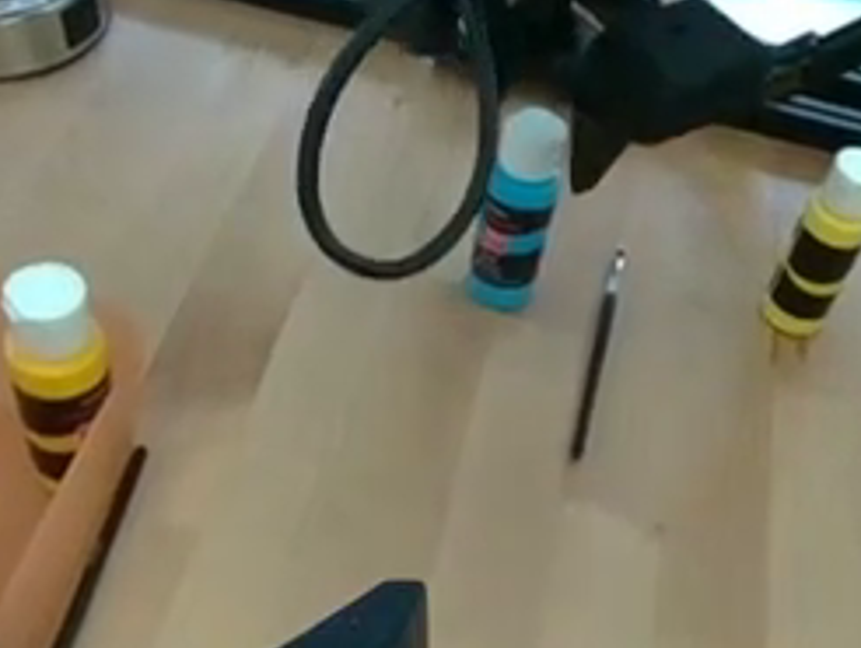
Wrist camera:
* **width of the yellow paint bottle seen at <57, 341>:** 32 millimetres
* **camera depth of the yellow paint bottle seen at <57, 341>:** 381 millimetres
